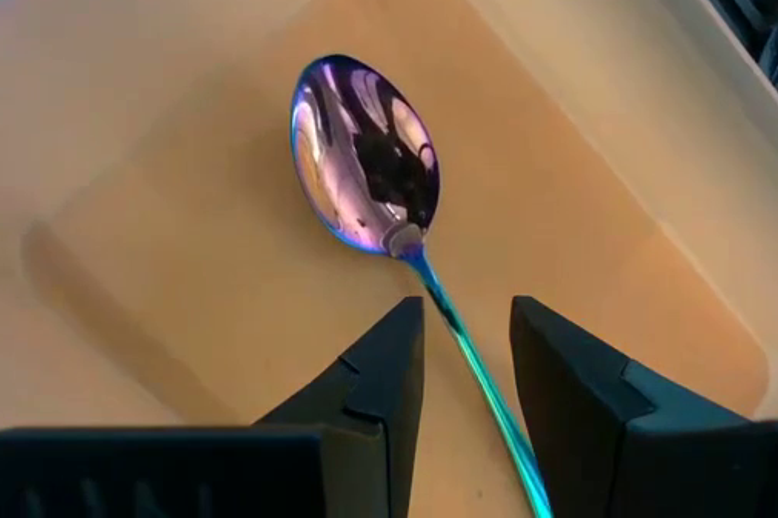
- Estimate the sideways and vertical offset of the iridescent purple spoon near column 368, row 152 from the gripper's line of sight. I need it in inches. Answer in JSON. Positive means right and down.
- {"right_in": -1.1, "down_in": -1.1}
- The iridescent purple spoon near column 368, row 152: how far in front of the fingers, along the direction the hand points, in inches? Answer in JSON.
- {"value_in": 1.8}
